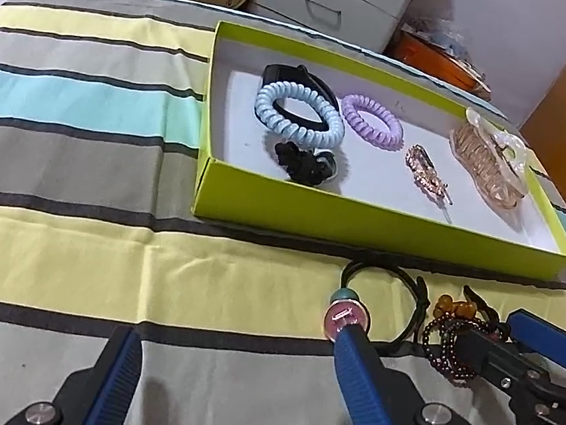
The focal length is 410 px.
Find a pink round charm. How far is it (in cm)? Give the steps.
Position in the image: (343, 311)
Endpoints: (323, 324), (366, 311)
Size in pixels = √((366 - 323)² + (324 - 311)²) = 45 px
Real size ≈ 1.9 cm
Distance from the camera = focal length × real size / size in pixels = 410 × 1.9 / 45 = 17.3 cm
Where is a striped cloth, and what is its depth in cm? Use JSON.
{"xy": [22, 218], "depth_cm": 15.8}
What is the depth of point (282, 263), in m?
0.186
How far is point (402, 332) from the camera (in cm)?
18.0
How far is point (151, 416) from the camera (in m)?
0.128
